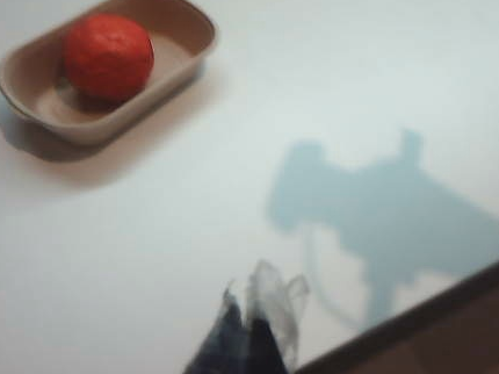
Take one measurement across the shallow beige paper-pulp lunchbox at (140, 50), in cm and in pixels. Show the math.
Real size ≈ 18.9 cm
Opposite edges: (20, 115), (206, 15)
Size in pixels = √((206 - 20)² + (115 - 15)²) = 211 px
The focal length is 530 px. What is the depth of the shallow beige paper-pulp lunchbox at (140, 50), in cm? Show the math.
Depth = focal length · real size / size in pixels = 530 · 18.9 / 211 = 47.5 cm
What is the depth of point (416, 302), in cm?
41.5
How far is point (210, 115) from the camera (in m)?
0.49
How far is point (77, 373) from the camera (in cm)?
34.3
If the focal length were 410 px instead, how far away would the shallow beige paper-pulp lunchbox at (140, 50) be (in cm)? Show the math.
Depth = focal length · real size / size in pixels = 410 · 18.9 / 211 = 36.7 cm
